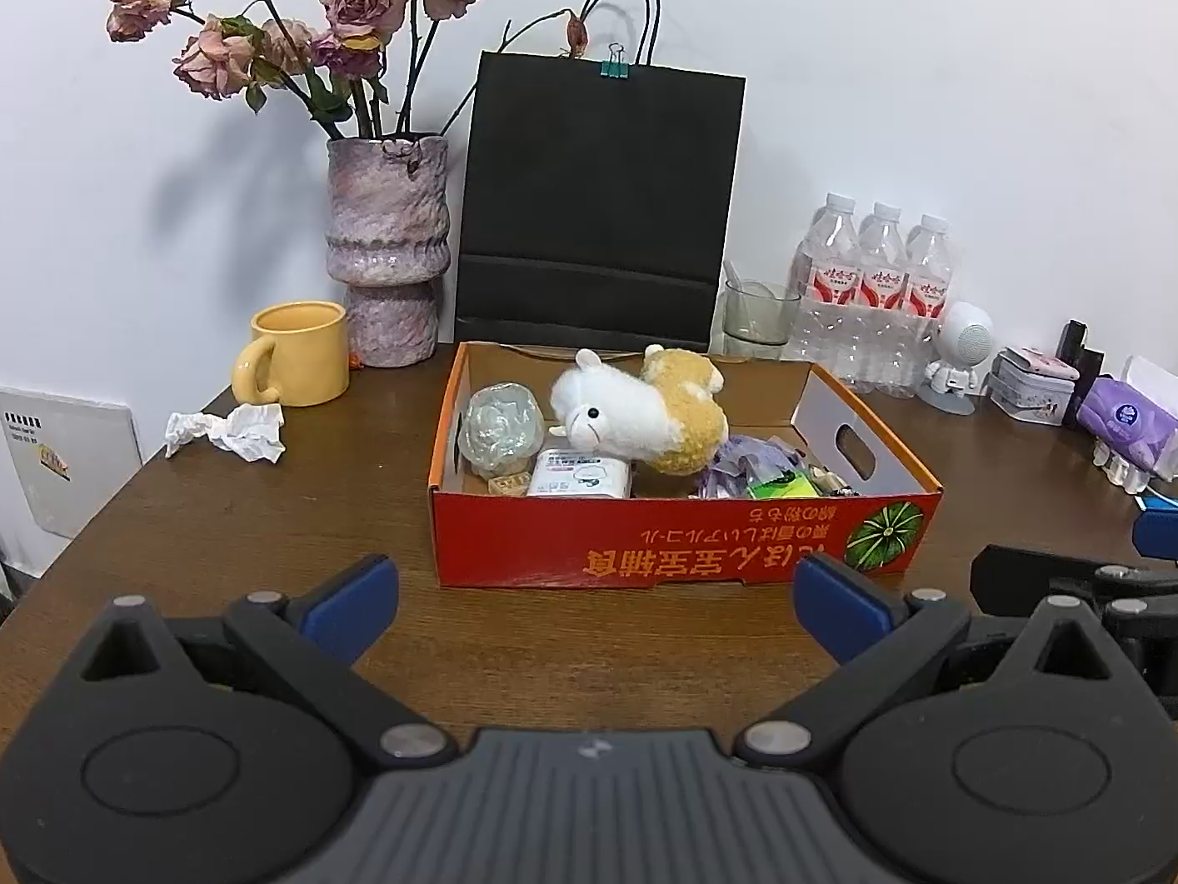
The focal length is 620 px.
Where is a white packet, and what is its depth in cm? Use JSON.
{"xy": [581, 473], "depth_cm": 39.8}
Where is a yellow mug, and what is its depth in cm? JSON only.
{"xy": [297, 352], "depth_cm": 51.4}
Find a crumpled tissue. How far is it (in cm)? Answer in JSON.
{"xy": [231, 432], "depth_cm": 45.5}
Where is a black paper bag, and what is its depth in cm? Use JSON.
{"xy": [597, 207], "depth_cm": 56.4}
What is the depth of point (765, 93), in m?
0.609
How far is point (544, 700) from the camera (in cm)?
28.9
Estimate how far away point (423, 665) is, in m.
0.300
